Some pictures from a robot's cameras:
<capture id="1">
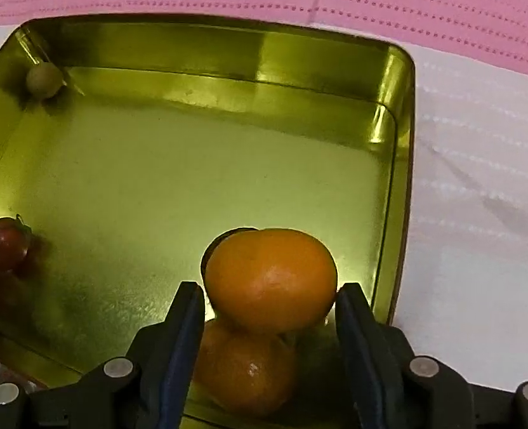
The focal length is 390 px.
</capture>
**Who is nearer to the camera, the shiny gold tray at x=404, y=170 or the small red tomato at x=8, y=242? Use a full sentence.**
Comparing the shiny gold tray at x=404, y=170 with the small red tomato at x=8, y=242, the nearer to the camera is the shiny gold tray.

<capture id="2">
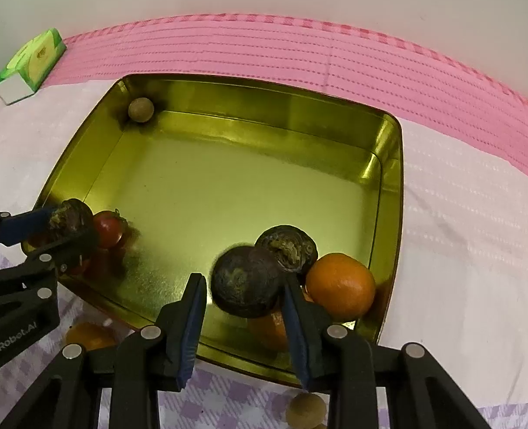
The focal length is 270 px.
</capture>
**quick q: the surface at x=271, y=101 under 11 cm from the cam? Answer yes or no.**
no

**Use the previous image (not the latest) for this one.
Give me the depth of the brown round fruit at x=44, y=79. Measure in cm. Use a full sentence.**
The distance between the camera and the brown round fruit at x=44, y=79 comes out to 21.3 cm.

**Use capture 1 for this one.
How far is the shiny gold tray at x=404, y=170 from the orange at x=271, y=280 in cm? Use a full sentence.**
A straight line from the shiny gold tray at x=404, y=170 to the orange at x=271, y=280 would be 7.5 cm long.

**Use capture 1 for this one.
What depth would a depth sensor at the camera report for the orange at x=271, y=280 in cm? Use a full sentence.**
The scene depth at the orange at x=271, y=280 is 10.6 cm.

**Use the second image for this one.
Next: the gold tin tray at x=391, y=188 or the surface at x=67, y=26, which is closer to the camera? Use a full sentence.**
In the depth comparison of the gold tin tray at x=391, y=188 and the surface at x=67, y=26, the closer one is the gold tin tray at x=391, y=188.

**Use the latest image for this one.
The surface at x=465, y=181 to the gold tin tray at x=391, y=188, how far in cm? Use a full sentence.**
A string stretched from the surface at x=465, y=181 to the gold tin tray at x=391, y=188 would measure 11.3 cm.

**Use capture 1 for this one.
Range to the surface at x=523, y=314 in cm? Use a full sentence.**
The surface at x=523, y=314 has a depth from the camera of 15.7 cm.

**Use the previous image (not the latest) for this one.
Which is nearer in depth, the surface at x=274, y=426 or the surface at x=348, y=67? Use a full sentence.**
Looking at the surface at x=274, y=426 and the surface at x=348, y=67, the camera sits closer to the surface at x=274, y=426.

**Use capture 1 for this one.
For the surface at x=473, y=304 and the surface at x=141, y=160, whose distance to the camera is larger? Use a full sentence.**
Between the surface at x=473, y=304 and the surface at x=141, y=160, the greater distance from the camera belongs to the surface at x=141, y=160.

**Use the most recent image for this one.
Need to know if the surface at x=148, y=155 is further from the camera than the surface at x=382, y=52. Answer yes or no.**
no

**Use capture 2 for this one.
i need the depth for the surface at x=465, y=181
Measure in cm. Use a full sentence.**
Measured from the camera, the surface at x=465, y=181 is 19.7 cm away.

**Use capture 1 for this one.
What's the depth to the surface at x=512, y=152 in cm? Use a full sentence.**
The surface at x=512, y=152 has a depth from the camera of 18.8 cm.

